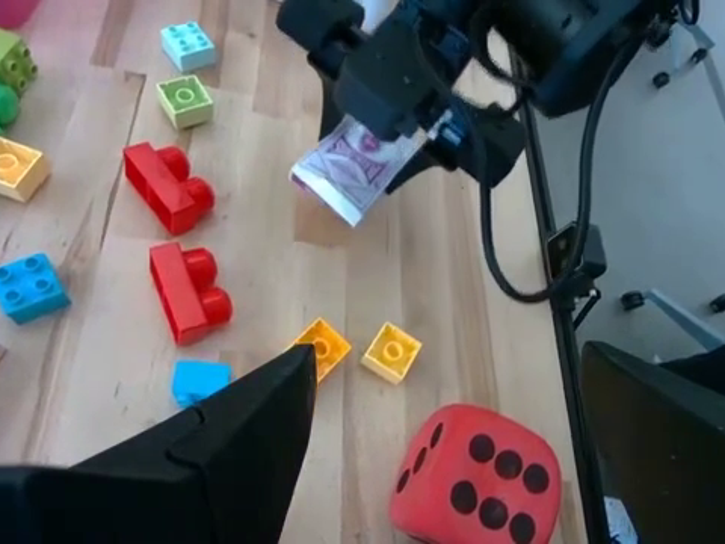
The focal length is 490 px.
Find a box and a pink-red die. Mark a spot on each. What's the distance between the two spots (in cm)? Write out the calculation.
Box: pixel (355, 163), depth: about 37.5 cm
Pink-red die: pixel (479, 469), depth: about 28.0 cm
Offset across the image: about 21.3 cm
Depth offset = 37.5 - 28.0 = 9.5 cm
Total distance = sqrt(offset across the image^2 + depth offset^2) = sqrt(21.3^2 + 9.5^2) = 23.3 cm
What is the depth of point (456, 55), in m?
0.300
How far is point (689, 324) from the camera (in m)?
1.514
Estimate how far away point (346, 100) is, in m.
0.285
